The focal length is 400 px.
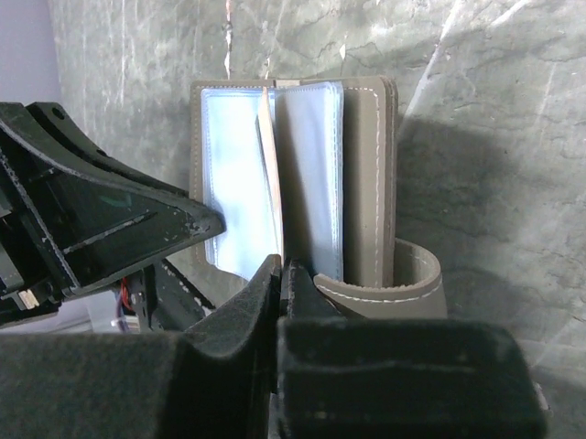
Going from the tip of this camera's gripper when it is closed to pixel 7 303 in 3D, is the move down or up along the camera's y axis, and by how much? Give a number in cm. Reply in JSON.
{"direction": "down", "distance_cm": 5.4}

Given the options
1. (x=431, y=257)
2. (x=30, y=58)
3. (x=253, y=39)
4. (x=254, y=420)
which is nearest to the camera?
(x=254, y=420)

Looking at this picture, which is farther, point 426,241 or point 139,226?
point 139,226

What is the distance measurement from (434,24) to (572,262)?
7.5 cm

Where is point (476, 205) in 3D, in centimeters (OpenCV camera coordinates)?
(5.3, -0.4, 11.3)

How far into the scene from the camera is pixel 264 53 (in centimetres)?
18.1

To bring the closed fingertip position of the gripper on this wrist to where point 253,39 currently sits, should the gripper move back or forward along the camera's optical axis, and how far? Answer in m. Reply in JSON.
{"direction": "forward", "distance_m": 0.037}

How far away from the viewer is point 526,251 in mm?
104

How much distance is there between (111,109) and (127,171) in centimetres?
21.2

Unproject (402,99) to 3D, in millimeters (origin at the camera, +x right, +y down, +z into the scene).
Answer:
(35, -39, 127)

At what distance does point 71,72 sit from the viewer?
1.667 ft

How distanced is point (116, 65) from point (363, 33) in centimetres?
29.5

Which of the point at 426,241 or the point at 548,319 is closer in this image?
the point at 548,319

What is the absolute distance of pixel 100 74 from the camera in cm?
40.5

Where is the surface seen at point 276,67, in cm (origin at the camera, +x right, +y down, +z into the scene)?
(-0.7, -6.7, 17.5)

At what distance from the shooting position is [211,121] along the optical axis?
0.198 meters

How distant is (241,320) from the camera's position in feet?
0.290

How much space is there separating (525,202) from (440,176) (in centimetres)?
2.6

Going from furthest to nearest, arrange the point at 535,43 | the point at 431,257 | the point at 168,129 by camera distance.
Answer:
the point at 168,129 → the point at 431,257 → the point at 535,43

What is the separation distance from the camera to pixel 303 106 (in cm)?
12.6

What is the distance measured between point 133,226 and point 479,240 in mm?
168

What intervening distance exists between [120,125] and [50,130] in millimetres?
174

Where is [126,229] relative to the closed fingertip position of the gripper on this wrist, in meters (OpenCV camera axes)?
(-0.085, -0.013, 0.061)

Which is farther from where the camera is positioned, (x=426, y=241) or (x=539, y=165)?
(x=426, y=241)

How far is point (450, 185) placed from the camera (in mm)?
119

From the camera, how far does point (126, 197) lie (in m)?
0.206

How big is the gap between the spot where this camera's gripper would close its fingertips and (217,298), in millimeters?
135
